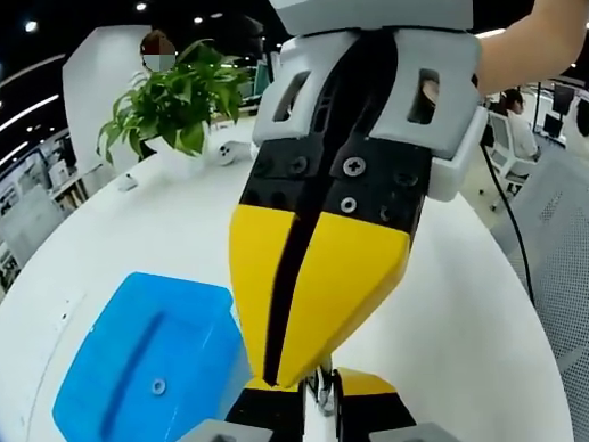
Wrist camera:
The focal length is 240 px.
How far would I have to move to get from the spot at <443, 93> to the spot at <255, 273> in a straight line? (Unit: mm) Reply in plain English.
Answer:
The distance of the spot at <443, 93> from the spot at <255, 273> is about 69 mm.
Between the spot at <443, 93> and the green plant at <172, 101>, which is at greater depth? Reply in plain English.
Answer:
Between the spot at <443, 93> and the green plant at <172, 101>, the greater distance from the camera belongs to the green plant at <172, 101>.
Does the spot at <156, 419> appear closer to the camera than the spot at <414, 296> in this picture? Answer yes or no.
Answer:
Yes.
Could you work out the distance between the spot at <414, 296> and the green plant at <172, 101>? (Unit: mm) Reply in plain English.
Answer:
The actual distance between the spot at <414, 296> and the green plant at <172, 101> is close to 545 mm.
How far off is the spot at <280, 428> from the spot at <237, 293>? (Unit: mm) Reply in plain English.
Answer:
The segment joining the spot at <237, 293> and the spot at <280, 428> has a length of 44 mm.
